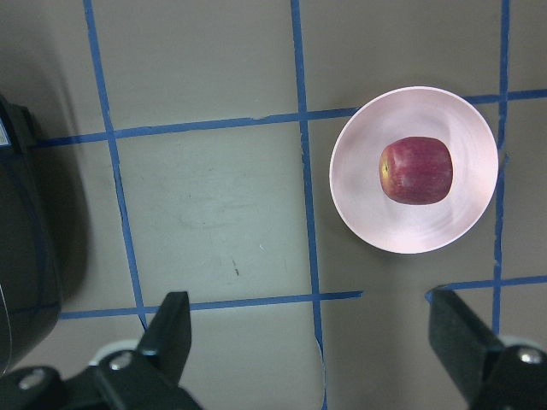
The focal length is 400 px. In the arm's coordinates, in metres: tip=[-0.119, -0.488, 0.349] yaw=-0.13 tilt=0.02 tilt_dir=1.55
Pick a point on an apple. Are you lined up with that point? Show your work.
Apple: at (414, 162)
Going straight down, the gripper lands at: (296, 183)
Error right in the picture ≈ 0.121 m
Error up in the picture ≈ 0.031 m
Picture right, in the arm's axes = (cos(yaw), sin(yaw)) = (cos(-0.13), sin(-0.13)) = (0.992, -0.130)
Picture up, in the arm's axes = (-sin(yaw), cos(yaw)) = (0.130, 0.992)
Move = error right × picture right + error up × picture up = 0.121 × (0.992, -0.130) + 0.031 × (0.130, 0.992) = (0.124, 0.015) m
Target = tip + move = (-0.119, -0.488) + (0.124, 0.015) = (0.005, -0.473) m
Distance to move = √(0.124² + 0.015²) = 0.125 m
Lined up (within 0.02 m)? 0.125 ≥ 0.02, so no
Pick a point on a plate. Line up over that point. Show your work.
Plate: at (411, 111)
Going straight down, the gripper lands at: (296, 183)
Error right in the picture ≈ 0.135 m
Error up in the picture ≈ 0.085 m
Picture right, in the arm's axes = (cos(yaw), sin(yaw)) = (cos(-0.13), sin(-0.13)) = (0.992, -0.130)
Picture up, in the arm's axes = (-sin(yaw), cos(yaw)) = (0.130, 0.992)
Move = error right × picture right + error up × picture up = 0.135 × (0.992, -0.130) + 0.085 × (0.130, 0.992) = (0.145, 0.067) m
Target = tip + move = (-0.119, -0.488) + (0.145, 0.067) = (0.026, -0.421) m
Distance to move = √(0.145² + 0.067²) = 0.160 m
Lined up before the move (within 0.02 m)? 0.160 ≥ 0.02, so no
